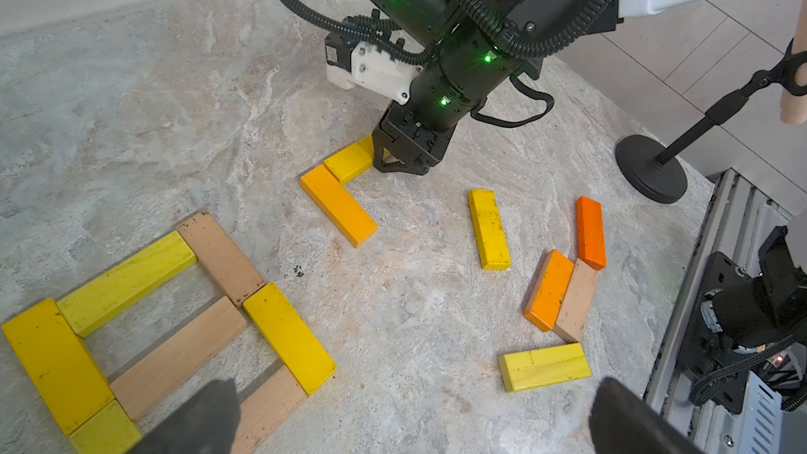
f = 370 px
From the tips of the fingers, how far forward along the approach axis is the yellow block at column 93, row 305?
Counting only the direction the gripper points, the yellow block at column 93, row 305 is ahead of the jaw tips by 147 millimeters.
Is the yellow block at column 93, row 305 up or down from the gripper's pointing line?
For pointing at the yellow block at column 93, row 305, the required vertical shift in the gripper's frame is down.
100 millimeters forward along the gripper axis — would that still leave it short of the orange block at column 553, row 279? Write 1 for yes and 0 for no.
1
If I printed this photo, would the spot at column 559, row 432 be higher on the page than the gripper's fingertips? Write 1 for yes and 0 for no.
0.
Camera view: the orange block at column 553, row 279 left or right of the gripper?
The orange block at column 553, row 279 is positioned to the gripper's right.
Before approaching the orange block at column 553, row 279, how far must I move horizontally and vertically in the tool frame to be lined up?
To line the gripper up with the orange block at column 553, row 279 in its own frame, it should move 152 millimeters to the right and 188 millimeters down.
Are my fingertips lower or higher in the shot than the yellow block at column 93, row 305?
The fingertips are lower in the shot.
